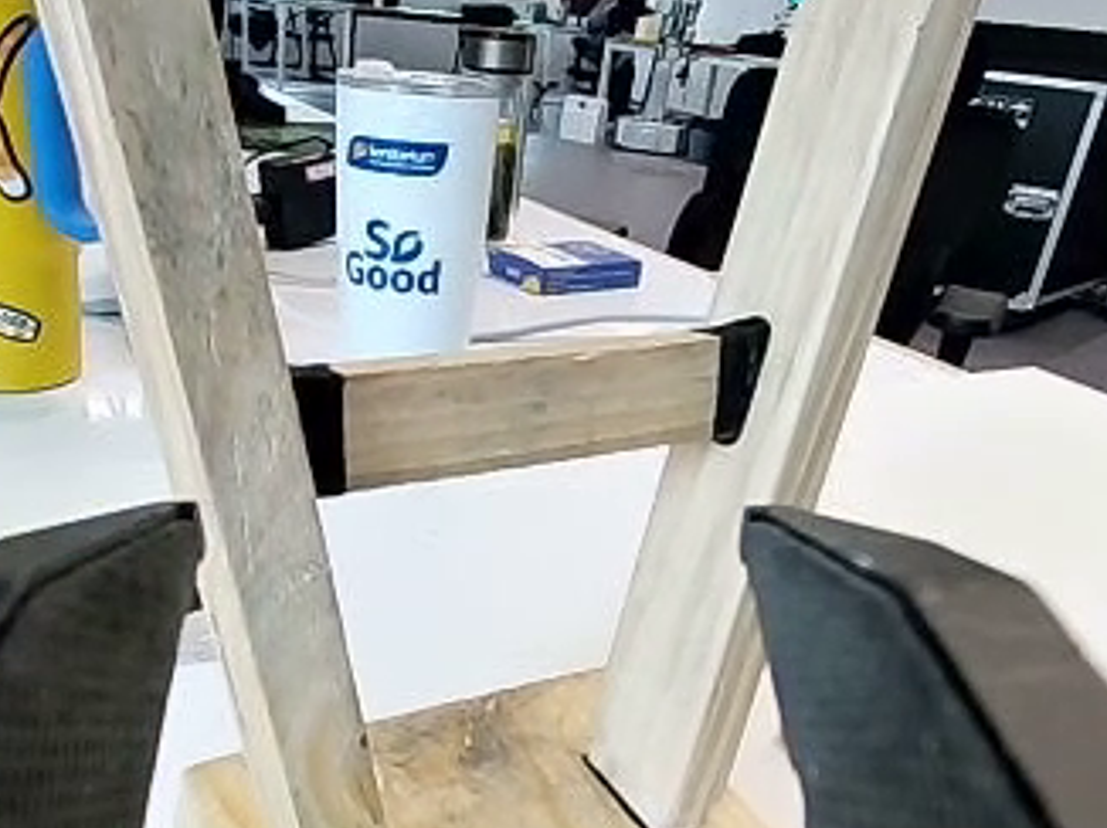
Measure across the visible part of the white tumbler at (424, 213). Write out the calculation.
Physical span: about 7.9 cm
Endpoints: (337, 213), (487, 213)
Span in pixels = 487 - 337 = 150 px
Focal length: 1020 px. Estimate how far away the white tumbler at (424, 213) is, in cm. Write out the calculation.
Depth = focal length * physical span / span in pixels = 1020 * 7.9 / 150 = 53.7 cm
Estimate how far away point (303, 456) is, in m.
0.180
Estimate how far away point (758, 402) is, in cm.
24.2
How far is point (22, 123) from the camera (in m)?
0.494
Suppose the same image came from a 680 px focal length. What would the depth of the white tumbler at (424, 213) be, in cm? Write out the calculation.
Depth = focal length * physical span / span in pixels = 680 * 7.9 / 150 = 35.8 cm
